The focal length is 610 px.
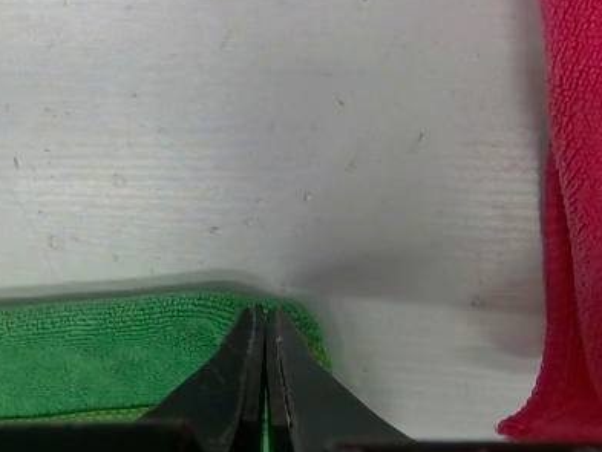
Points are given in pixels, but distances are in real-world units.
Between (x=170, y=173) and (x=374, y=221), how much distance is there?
53 millimetres

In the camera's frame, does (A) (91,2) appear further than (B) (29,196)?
No

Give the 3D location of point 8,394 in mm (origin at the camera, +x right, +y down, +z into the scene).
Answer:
(-97, 56, 192)

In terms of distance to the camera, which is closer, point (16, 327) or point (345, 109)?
point (345, 109)

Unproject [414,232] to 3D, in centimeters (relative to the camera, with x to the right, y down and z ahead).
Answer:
(2.8, 0.2, 15.0)

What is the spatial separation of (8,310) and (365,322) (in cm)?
10.7

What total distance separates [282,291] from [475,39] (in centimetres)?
7.8

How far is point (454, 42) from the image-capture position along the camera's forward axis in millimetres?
130

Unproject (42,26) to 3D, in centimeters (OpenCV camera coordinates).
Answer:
(-6.1, -4.7, 14.0)

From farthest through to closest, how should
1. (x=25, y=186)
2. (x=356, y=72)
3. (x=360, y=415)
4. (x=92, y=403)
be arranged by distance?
(x=92, y=403), (x=25, y=186), (x=356, y=72), (x=360, y=415)

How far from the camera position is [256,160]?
148mm

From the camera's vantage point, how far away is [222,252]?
16.0 cm

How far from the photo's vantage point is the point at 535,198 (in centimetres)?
14.2

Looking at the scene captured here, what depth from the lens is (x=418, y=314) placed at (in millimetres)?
160

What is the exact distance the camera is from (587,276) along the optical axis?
13.4 cm

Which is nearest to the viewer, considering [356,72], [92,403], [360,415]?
[360,415]

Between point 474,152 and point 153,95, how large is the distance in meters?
0.08

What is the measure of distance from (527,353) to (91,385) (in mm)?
130

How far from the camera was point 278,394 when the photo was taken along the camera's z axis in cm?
9.3

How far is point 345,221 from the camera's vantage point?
0.496 ft

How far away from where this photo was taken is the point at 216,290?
0.544 feet

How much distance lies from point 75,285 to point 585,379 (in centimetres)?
13.7
